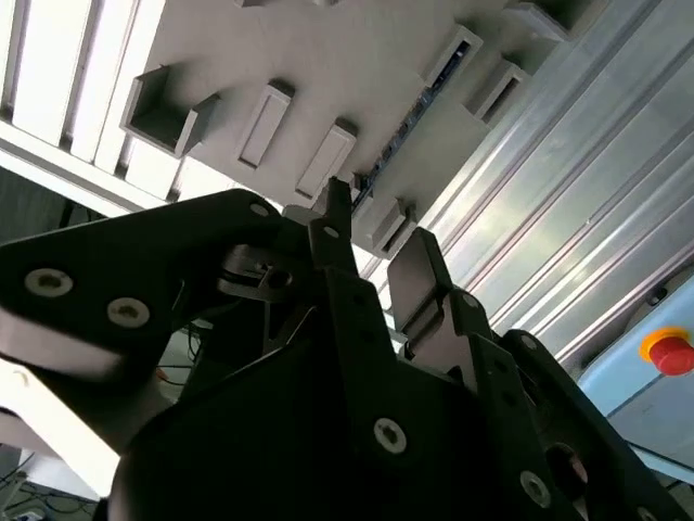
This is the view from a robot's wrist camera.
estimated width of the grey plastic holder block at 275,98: 1.7 cm
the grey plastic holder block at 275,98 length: 5.7 cm
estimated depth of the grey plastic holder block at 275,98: 26.3 cm
